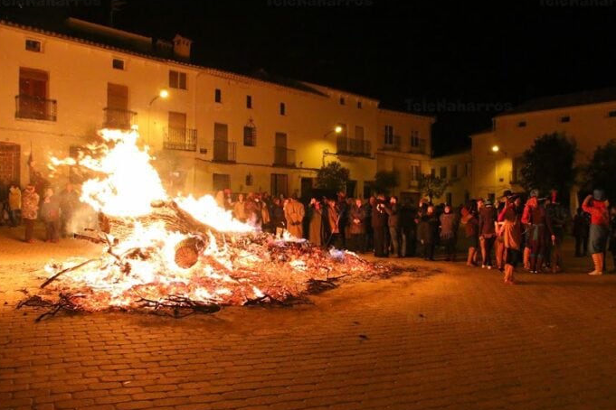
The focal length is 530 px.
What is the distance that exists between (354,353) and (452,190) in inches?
1822

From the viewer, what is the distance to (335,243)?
687 inches

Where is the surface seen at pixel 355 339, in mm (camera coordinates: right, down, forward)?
(583, 1663, 6492)

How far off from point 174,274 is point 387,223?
309 inches

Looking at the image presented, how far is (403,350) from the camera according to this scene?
6.02 metres

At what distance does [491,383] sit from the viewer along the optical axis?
16.5 feet

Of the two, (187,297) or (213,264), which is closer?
(187,297)

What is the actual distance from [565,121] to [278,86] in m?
22.1

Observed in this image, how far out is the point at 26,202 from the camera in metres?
15.6

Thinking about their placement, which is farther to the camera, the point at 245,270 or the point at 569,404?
the point at 245,270

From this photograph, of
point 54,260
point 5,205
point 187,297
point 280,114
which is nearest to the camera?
point 187,297

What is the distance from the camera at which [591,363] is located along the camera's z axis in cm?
564

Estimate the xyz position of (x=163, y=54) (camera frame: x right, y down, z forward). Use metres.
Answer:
(-8.38, -8.72, 30.80)

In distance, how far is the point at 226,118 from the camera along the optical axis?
108ft

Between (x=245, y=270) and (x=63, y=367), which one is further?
(x=245, y=270)

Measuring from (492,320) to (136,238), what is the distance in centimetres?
630

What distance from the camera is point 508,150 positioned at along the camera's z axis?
141ft

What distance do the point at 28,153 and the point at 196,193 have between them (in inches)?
359

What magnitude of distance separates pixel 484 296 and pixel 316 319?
138 inches

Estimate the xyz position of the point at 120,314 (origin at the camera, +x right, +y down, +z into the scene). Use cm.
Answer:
(-256, 151, 726)

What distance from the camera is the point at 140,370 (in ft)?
16.9

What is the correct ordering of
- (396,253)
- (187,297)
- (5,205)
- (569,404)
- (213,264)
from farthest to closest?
(5,205), (396,253), (213,264), (187,297), (569,404)

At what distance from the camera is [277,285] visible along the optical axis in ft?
29.9
